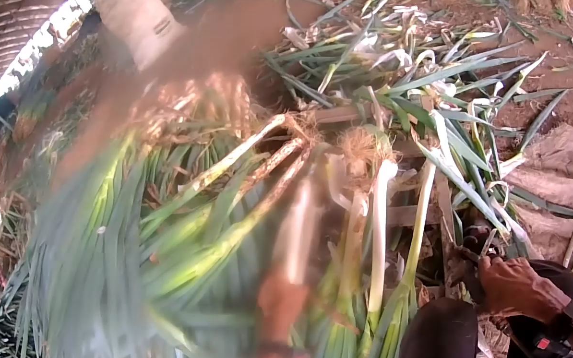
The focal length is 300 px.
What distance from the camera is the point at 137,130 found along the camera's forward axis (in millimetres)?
679

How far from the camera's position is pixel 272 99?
129.8cm

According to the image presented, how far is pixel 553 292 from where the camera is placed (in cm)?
25.1

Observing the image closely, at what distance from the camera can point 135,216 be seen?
1.629 ft

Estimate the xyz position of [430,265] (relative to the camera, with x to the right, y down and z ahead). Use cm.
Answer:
(40.1, 24.2, 73.4)

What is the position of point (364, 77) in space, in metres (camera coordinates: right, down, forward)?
(0.305, -0.406, 1.105)

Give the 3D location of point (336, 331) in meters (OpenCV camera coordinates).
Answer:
(0.089, 0.280, 0.485)

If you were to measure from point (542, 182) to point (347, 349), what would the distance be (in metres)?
0.788

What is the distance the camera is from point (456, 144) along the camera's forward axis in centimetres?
65.0

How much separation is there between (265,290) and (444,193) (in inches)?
16.41

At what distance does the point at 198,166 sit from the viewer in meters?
0.645

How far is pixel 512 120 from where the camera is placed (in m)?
0.852

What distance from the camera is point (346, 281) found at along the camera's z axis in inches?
20.67

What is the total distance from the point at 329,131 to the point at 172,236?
0.646 metres

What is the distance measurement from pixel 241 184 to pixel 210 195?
6.7 cm

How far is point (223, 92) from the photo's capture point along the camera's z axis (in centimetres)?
87.9

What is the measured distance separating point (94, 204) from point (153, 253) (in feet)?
0.564
